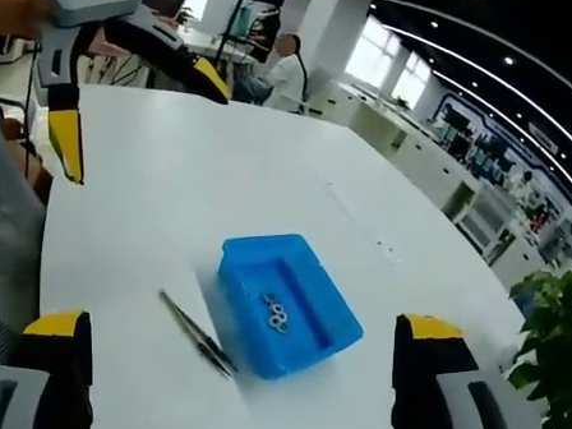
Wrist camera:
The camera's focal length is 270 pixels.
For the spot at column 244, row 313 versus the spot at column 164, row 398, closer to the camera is the spot at column 164, row 398.
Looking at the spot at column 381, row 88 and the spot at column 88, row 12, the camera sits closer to the spot at column 88, row 12.
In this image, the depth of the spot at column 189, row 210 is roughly 39 centimetres.
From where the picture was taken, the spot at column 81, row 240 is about 26 centimetres away.
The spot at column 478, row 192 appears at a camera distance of 204 centimetres.
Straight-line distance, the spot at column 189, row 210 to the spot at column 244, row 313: 19 centimetres.
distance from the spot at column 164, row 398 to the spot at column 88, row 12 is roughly 33 centimetres
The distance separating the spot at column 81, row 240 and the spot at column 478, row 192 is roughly 272 centimetres.
